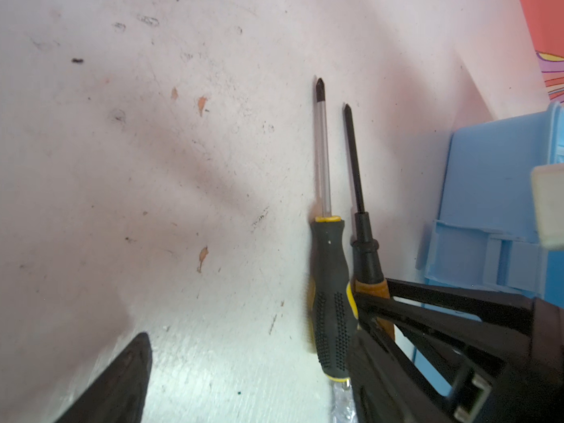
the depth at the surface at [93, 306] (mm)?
92mm
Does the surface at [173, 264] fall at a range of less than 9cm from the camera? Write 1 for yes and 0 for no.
0
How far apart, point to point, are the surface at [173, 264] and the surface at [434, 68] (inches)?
11.0in
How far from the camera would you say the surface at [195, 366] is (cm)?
12.1cm
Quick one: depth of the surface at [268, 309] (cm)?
14.7cm
